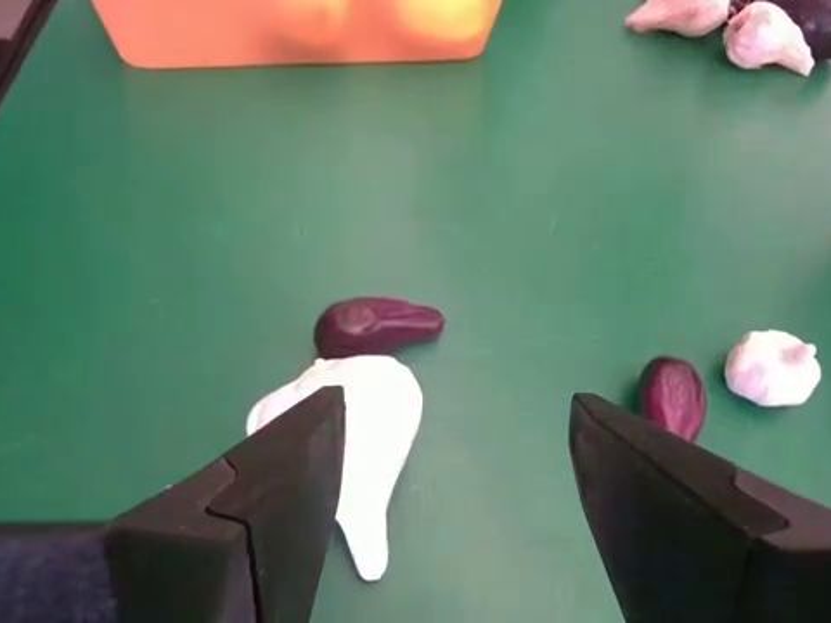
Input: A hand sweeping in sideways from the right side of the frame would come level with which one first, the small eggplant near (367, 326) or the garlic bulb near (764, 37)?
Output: The garlic bulb.
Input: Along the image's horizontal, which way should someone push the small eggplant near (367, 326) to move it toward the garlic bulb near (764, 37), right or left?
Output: Right.
